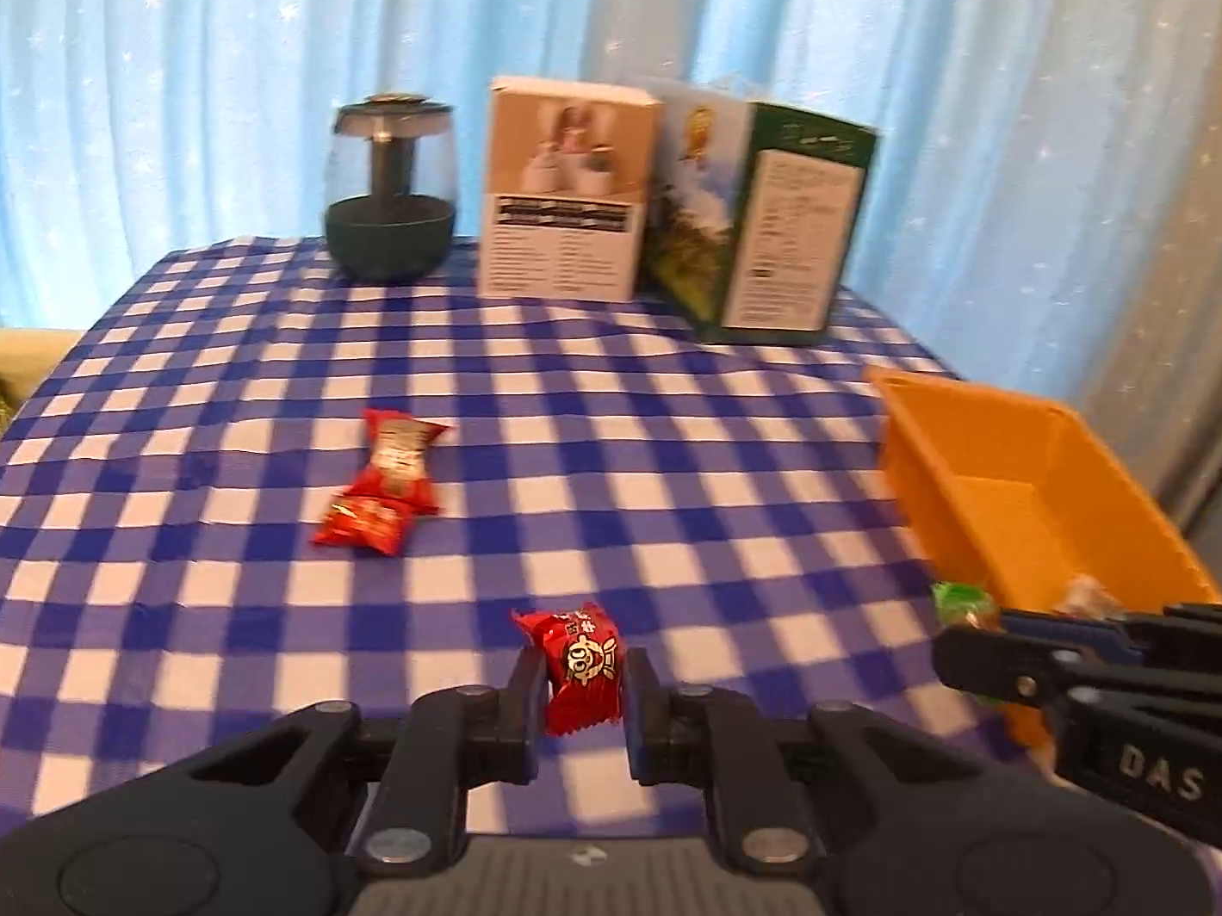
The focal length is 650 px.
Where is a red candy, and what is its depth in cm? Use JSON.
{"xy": [579, 671], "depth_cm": 14.6}
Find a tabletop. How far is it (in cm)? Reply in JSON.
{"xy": [691, 495], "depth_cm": 36.0}
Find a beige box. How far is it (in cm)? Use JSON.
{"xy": [567, 189], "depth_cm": 47.9}
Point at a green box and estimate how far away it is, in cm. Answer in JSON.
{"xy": [786, 228], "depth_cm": 45.3}
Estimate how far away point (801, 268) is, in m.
0.480
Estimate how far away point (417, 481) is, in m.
0.310
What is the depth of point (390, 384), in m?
0.402
